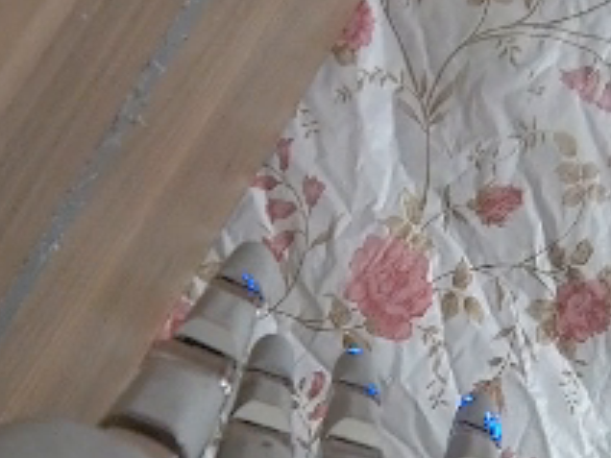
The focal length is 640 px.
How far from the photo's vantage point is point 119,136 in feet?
1.040

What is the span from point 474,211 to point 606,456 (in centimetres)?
24.0

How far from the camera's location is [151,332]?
0.525 m

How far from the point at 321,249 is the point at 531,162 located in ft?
0.649

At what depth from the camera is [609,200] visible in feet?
1.811

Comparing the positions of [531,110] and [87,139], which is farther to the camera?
[531,110]

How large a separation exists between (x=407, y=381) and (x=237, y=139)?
228mm

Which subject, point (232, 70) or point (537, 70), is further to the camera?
point (537, 70)

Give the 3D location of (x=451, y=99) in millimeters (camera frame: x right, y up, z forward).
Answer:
(131, 103, 581)

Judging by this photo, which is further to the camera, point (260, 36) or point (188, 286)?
point (188, 286)

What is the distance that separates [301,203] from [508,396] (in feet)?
0.781

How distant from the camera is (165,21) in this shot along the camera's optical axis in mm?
305

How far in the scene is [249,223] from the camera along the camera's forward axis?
571mm

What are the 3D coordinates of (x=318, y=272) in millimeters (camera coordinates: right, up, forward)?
(14, -35, 563)

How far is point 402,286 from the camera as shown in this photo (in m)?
0.560

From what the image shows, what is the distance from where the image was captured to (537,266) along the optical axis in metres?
0.557

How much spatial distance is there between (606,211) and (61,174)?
1.466ft

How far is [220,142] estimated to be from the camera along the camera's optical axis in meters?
0.448

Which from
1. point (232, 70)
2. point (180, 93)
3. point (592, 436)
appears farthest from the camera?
point (592, 436)

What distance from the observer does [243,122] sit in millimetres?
471

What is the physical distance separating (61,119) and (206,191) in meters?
0.202

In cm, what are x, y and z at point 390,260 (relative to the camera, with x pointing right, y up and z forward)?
(7.6, -2.6, 56.3)

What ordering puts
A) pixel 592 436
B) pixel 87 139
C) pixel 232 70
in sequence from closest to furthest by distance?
pixel 87 139 → pixel 232 70 → pixel 592 436
